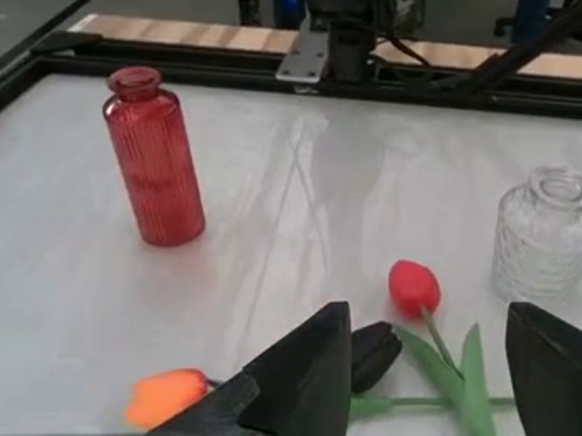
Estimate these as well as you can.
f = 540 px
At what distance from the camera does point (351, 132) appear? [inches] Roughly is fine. Point (351, 132) sits about 22in away.
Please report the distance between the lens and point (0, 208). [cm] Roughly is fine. The camera is 49cm from point (0, 208).
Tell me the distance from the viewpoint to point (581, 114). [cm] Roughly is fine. Roughly 57cm from the viewpoint.
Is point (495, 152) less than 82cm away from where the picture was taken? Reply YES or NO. YES
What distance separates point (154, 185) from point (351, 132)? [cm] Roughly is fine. I get 23cm.
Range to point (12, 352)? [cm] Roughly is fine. Approximately 38cm.
